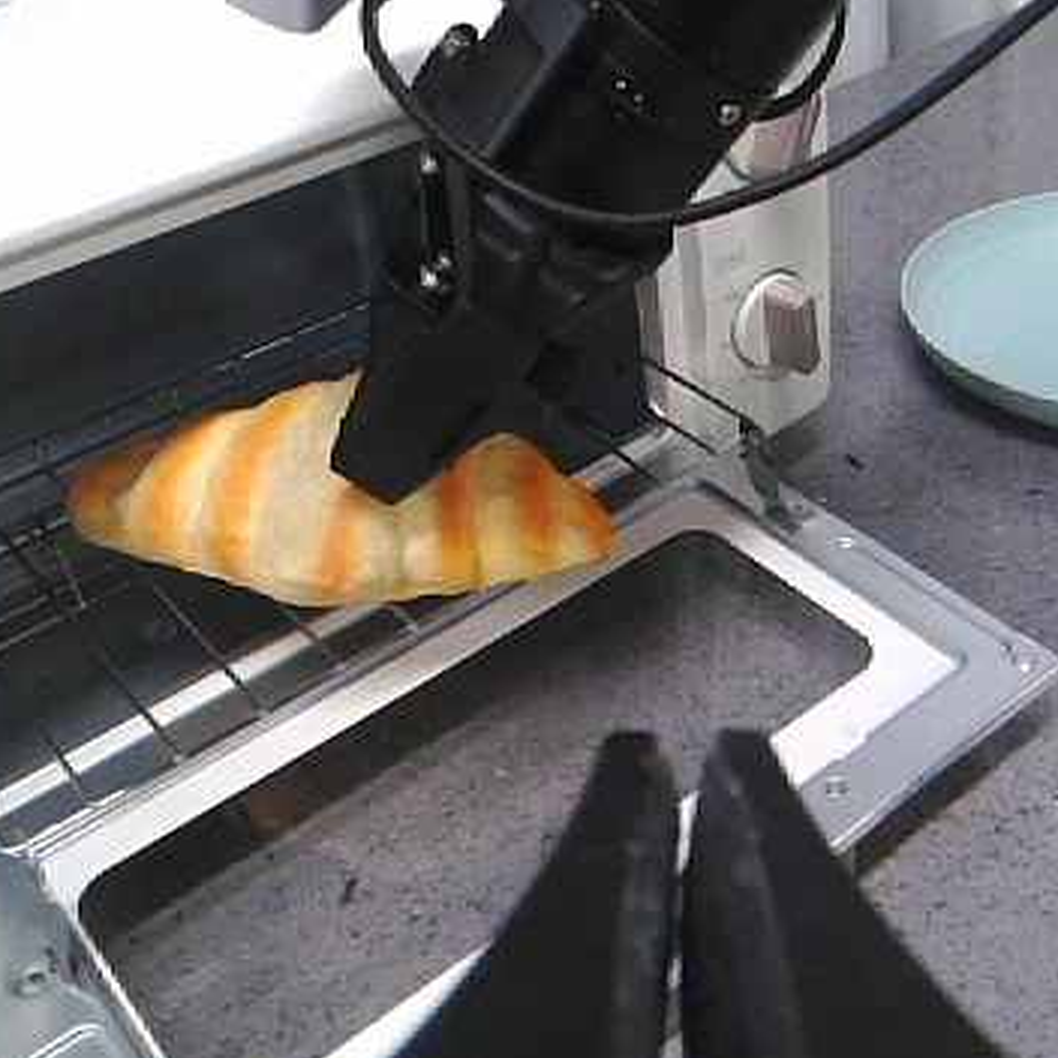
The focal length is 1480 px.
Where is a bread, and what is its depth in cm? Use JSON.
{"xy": [232, 494], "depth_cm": 40.9}
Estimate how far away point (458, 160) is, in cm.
33.4
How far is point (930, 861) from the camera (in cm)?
42.1
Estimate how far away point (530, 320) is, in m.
0.349
